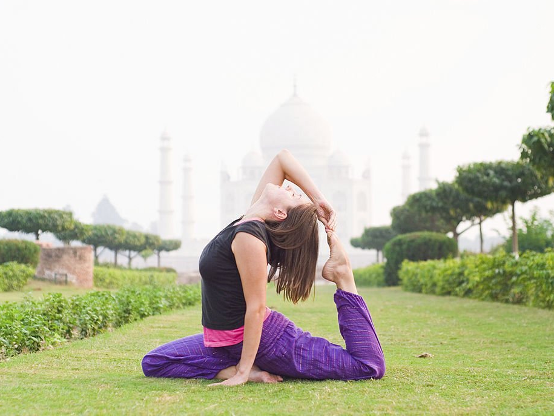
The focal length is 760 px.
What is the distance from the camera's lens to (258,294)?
3149mm

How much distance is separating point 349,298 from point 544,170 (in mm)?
9145

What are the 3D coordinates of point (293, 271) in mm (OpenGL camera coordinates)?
(71, -276, -3304)

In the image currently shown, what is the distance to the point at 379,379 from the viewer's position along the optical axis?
3378mm

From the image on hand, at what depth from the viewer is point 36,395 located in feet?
9.72

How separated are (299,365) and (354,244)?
122ft

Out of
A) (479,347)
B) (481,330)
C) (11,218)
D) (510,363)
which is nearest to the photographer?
(510,363)

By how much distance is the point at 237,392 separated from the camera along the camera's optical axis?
9.91ft

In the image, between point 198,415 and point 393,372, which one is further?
point 393,372

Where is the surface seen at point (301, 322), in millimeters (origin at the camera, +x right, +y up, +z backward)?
(233, -1103, -7295)

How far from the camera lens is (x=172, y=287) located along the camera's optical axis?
11775mm

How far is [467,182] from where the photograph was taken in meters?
16.5

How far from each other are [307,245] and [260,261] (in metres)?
0.27

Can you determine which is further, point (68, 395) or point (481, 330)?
point (481, 330)

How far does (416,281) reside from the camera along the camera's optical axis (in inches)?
615

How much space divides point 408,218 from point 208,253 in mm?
25348

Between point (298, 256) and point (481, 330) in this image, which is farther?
point (481, 330)

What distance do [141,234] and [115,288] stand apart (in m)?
13.9

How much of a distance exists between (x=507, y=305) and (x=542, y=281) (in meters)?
0.80

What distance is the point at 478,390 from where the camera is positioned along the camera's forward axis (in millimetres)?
3097

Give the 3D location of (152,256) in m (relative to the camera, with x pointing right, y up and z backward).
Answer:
(-8.74, -3.43, -53.56)

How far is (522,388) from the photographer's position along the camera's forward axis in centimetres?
316

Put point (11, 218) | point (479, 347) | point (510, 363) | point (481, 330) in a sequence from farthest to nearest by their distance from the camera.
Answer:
point (11, 218), point (481, 330), point (479, 347), point (510, 363)
